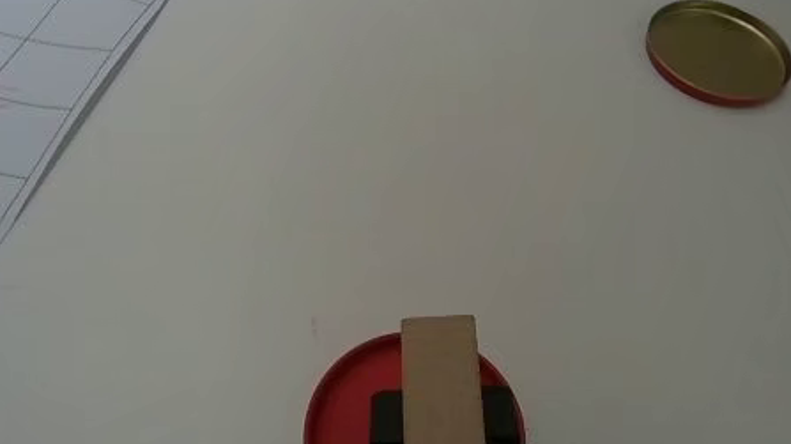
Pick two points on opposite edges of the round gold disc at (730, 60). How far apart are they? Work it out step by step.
Real size: about 6.7 cm
Endpoints: (650, 20), (784, 87)
Apparent size = sqrt((784 - 650)^2 + (87 - 20)^2) = 150 px
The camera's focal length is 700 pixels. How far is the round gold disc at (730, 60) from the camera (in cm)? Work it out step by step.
Depth = focal length * real size / apparent size = 700 * 6.7 / 150 = 31.3 cm
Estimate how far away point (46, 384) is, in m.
0.211
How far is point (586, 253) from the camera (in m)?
0.256
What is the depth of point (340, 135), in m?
0.276
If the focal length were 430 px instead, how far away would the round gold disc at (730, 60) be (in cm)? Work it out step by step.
Depth = focal length * real size / apparent size = 430 * 6.7 / 150 = 19.2 cm
